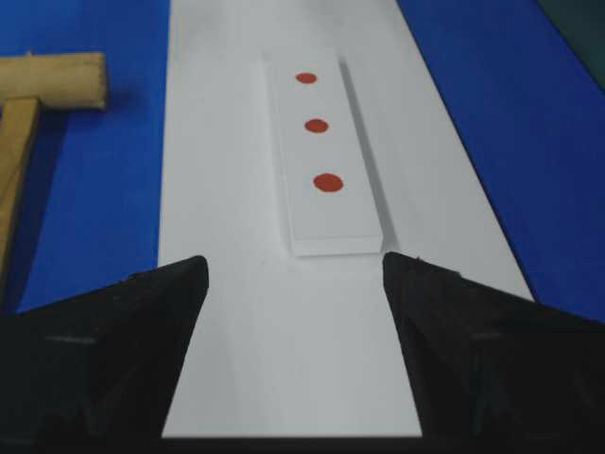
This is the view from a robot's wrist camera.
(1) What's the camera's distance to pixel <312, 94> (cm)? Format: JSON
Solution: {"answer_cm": 45.6}
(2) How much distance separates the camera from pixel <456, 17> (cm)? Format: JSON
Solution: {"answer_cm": 57.1}
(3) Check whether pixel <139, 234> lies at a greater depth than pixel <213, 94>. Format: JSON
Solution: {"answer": false}
